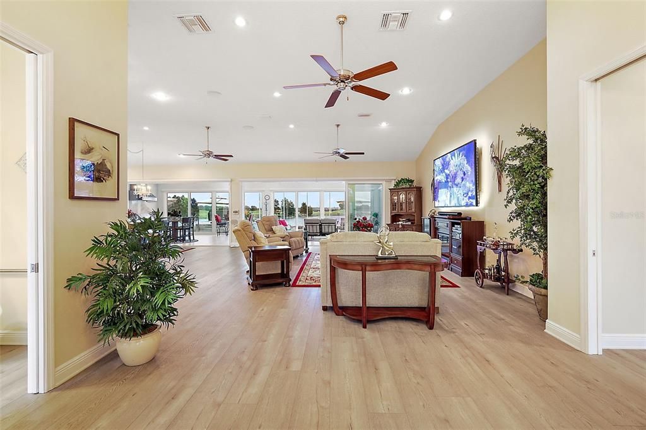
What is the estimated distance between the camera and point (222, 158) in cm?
726

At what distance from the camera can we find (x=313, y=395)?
74.3 inches

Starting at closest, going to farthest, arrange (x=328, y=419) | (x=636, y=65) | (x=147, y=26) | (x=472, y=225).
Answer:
(x=328, y=419) < (x=636, y=65) < (x=147, y=26) < (x=472, y=225)

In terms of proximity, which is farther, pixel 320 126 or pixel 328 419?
pixel 320 126

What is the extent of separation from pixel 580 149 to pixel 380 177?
701cm

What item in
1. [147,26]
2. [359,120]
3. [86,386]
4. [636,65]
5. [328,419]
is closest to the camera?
[328,419]

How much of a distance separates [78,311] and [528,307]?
178 inches

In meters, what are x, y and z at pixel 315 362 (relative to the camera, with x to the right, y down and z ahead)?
(-0.06, 1.15, 2.29)

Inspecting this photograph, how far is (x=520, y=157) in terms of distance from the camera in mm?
3199

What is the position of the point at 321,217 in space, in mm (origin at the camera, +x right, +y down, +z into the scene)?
(-69, 97, 12938)

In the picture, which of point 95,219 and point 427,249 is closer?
point 95,219

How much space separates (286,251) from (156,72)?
3.35m

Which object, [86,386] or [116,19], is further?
[116,19]

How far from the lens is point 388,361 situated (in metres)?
2.29

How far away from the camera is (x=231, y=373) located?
2141mm

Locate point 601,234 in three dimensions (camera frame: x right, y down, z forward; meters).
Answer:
(2.35, 0.17, 2.48)

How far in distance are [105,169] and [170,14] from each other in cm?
191

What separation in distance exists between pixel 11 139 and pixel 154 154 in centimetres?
702

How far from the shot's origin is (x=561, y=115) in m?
2.65

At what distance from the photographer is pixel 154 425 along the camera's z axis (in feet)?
5.29

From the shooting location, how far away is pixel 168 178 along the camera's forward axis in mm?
9984

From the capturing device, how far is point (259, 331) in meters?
2.88

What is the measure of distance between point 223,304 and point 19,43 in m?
2.98
